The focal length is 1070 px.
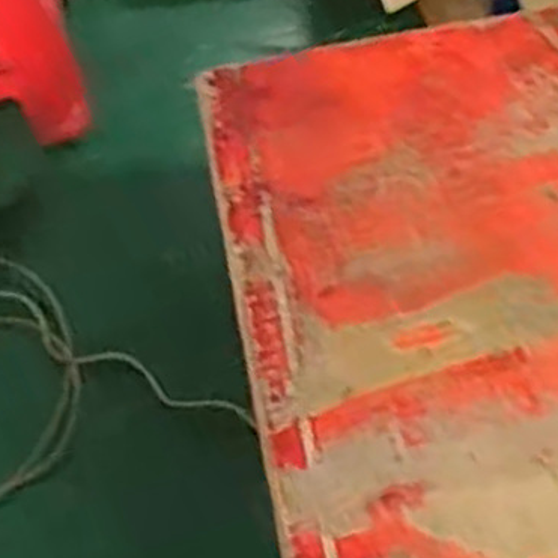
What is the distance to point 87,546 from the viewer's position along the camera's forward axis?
60.01 inches

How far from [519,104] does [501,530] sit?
32.7cm

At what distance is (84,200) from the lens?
1.69 meters

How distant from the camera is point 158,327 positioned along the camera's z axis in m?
1.72

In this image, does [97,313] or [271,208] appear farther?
[97,313]

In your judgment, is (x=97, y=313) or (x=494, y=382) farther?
(x=97, y=313)

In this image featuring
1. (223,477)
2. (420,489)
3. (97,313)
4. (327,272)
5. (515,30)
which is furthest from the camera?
(97,313)

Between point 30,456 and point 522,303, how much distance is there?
2.916ft

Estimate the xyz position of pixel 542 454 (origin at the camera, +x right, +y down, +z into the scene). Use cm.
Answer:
(16.5, 11.0, 69.3)

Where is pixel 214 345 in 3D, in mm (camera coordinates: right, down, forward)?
(-104, 106, 1723)

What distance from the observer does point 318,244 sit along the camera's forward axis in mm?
777

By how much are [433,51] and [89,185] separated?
941 mm

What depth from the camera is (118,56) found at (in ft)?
5.53

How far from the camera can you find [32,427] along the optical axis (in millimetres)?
1475

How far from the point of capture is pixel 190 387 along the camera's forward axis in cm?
171.0

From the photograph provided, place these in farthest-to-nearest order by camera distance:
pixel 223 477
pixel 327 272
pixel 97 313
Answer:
pixel 97 313 > pixel 223 477 > pixel 327 272

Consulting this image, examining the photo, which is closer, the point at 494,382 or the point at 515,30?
the point at 494,382

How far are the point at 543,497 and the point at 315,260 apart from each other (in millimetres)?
220

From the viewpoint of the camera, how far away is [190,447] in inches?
60.77

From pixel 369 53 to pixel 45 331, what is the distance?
84.4cm

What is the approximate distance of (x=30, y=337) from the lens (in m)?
1.54

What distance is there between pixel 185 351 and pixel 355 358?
101.1 centimetres

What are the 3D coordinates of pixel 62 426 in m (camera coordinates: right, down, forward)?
(-0.303, 0.205, 1.493)
